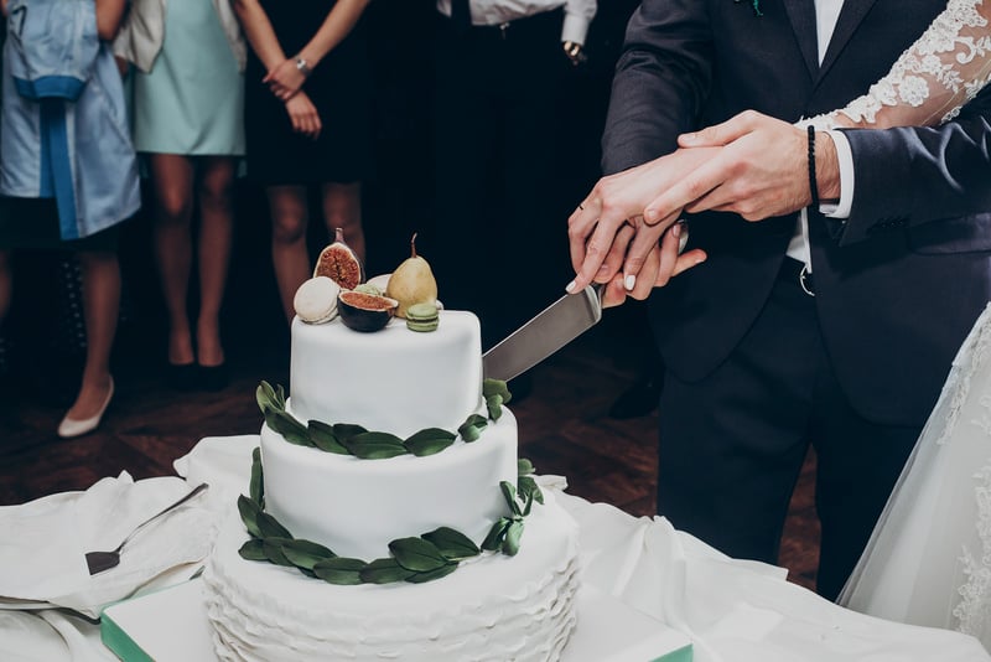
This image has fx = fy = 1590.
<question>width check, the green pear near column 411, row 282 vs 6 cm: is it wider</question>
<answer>Nope</answer>
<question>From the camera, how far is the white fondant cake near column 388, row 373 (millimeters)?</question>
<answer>1260 mm</answer>
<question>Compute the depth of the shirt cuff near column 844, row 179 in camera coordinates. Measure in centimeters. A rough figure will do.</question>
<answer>150 cm</answer>
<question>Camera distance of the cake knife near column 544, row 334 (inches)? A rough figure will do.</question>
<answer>58 in</answer>
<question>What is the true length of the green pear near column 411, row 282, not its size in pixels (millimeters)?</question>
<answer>67 mm</answer>
